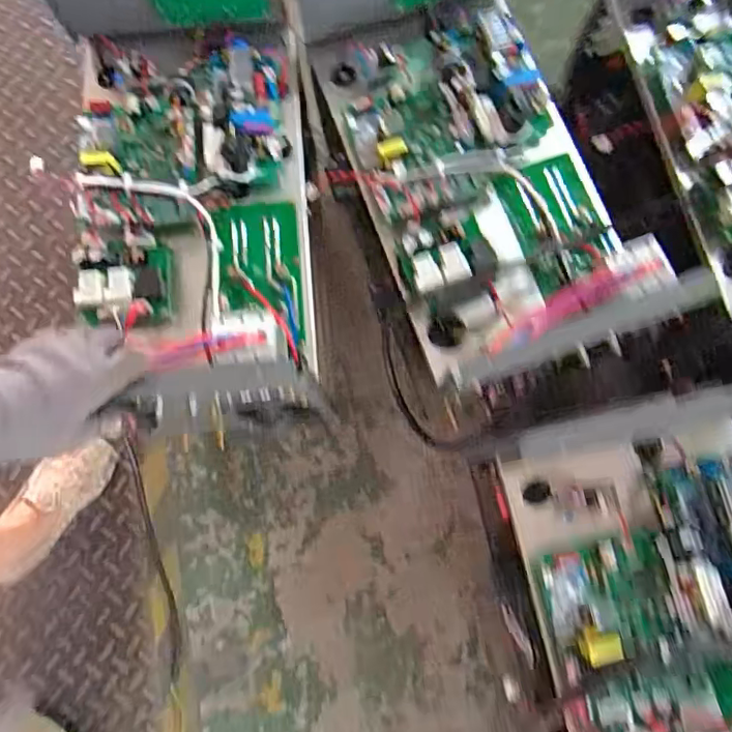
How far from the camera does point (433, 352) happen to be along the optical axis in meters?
0.613

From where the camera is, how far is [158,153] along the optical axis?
2.093 feet

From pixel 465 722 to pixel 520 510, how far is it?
426mm

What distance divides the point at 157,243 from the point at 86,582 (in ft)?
1.828

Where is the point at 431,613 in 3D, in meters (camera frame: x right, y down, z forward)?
(0.096, 0.359, 0.859)

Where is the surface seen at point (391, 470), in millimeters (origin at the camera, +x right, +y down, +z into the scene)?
(40, 159, 896)

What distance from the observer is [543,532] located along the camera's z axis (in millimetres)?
596

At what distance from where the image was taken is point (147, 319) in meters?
0.608

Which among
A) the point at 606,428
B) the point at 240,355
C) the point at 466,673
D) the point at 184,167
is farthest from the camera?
the point at 466,673

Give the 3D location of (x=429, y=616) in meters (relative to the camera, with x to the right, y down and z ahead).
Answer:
(0.093, 0.363, 0.859)

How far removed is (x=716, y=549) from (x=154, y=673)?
76.1 cm

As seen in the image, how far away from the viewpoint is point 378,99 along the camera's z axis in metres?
0.627

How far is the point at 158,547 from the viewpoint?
899 millimetres

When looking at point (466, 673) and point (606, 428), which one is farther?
point (466, 673)

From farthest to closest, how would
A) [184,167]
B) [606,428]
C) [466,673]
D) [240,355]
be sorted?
[466,673]
[184,167]
[606,428]
[240,355]

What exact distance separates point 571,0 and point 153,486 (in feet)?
3.578

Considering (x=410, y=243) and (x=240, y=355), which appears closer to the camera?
(x=240, y=355)

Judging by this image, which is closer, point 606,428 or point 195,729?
point 606,428

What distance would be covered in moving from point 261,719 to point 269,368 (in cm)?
61.1

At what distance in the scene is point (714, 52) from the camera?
622 millimetres

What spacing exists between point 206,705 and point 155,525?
0.862ft

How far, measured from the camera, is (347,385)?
91.4cm

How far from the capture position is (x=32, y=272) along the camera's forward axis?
549 mm
